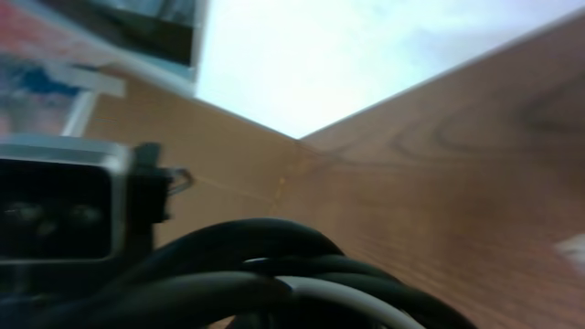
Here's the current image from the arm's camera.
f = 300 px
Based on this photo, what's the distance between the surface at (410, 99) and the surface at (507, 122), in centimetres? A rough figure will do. 19
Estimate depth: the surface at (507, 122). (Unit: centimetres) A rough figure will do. 32
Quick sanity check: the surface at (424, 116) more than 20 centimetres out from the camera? yes
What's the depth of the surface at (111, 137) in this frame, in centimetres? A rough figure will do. 81
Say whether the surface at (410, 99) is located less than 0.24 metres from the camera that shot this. no
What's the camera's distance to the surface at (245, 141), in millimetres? 927
